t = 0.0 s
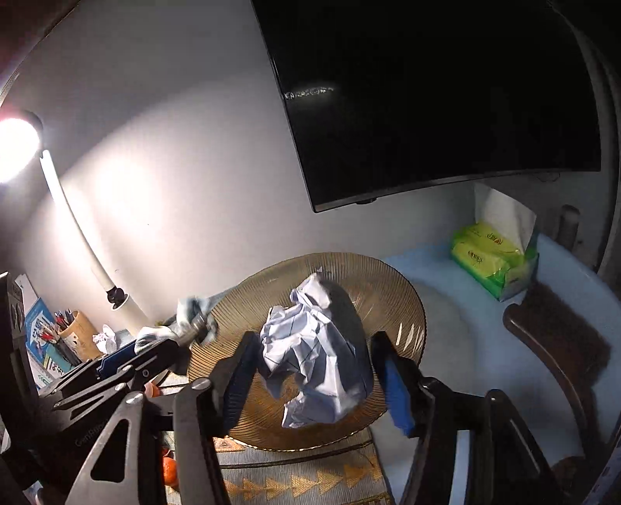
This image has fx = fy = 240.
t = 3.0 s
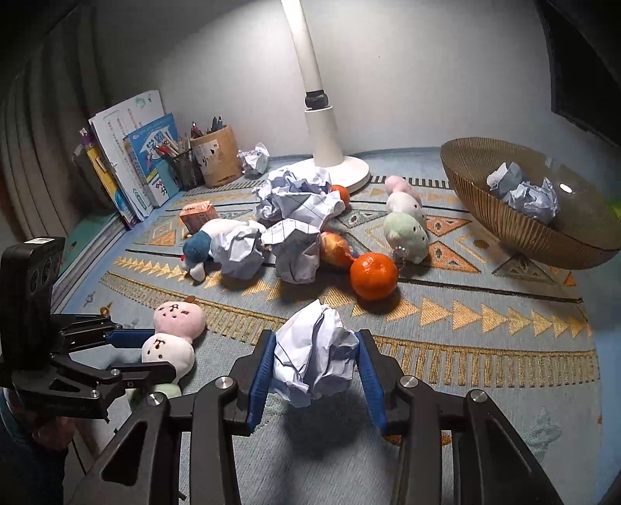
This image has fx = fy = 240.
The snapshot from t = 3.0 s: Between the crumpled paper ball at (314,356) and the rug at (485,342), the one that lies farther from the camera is the rug.
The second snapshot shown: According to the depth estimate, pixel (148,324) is nine inches from the camera.
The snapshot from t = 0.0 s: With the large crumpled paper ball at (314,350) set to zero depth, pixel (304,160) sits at five inches.
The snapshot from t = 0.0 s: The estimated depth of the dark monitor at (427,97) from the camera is seven inches.
